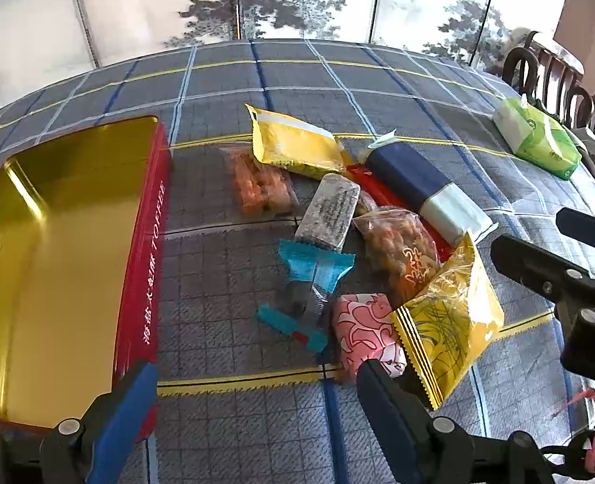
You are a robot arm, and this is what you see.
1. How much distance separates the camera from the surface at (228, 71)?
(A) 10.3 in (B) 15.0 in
(B)
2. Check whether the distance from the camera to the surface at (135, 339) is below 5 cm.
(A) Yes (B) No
(B)
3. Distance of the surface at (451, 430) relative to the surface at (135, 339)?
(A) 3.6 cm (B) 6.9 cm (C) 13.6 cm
(C)
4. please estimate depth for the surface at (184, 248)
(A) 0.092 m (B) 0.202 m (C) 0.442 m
(B)
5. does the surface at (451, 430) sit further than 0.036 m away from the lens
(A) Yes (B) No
(A)
